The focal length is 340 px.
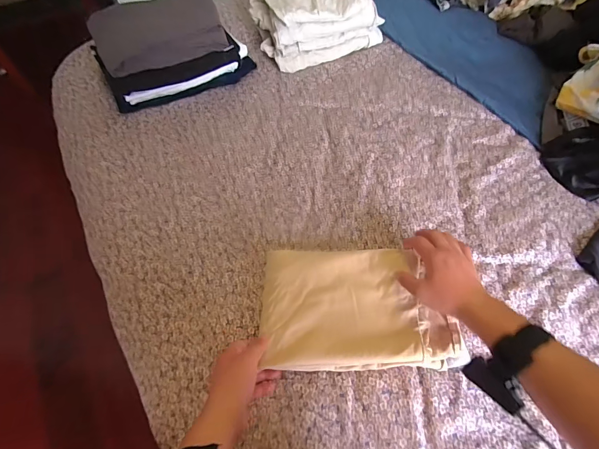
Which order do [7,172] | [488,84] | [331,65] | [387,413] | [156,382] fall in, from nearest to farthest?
[387,413] → [156,382] → [488,84] → [331,65] → [7,172]

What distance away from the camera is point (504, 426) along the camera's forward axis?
1.444 feet

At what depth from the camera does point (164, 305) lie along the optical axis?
0.55 metres

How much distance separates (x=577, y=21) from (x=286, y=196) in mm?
755

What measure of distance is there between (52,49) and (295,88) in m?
1.42

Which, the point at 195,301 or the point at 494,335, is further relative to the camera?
the point at 195,301

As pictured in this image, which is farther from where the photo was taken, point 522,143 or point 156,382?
point 522,143

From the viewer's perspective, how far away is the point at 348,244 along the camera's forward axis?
0.58 metres

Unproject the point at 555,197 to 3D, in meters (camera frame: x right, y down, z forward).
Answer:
(0.475, -0.050, 0.603)

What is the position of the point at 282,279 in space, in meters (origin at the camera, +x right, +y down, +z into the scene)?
(-0.023, 0.081, 0.507)

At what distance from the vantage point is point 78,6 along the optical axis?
172.3 cm

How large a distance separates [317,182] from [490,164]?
13.53 inches

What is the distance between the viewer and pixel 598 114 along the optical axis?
1.945ft

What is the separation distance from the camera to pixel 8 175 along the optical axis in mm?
1425

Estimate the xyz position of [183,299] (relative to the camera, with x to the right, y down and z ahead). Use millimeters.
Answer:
(-180, 118, 551)

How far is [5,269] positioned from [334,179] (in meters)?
1.17

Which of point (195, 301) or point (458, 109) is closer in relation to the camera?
point (195, 301)

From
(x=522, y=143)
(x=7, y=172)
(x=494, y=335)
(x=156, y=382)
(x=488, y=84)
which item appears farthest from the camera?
(x=7, y=172)

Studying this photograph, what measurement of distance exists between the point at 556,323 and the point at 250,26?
95.5cm

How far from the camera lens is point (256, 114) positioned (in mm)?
745

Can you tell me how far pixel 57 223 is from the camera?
4.193 feet

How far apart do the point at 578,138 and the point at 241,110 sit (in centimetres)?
68.0

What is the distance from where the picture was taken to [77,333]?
3.397 ft
